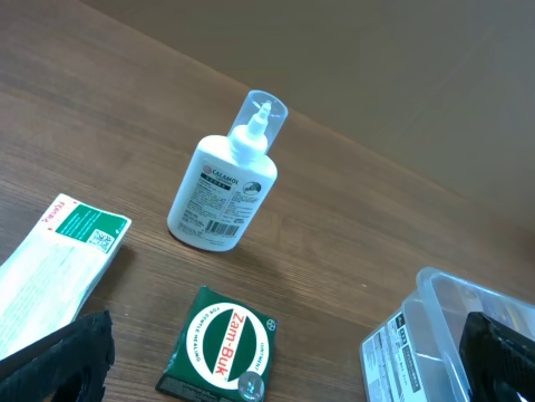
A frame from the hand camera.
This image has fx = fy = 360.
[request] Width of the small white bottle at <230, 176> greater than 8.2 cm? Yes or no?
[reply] No.
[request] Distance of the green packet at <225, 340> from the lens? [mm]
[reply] It's 232 mm away.
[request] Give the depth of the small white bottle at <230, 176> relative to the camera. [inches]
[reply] 10.2 in.
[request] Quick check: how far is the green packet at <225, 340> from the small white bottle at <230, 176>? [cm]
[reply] It's about 11.0 cm.
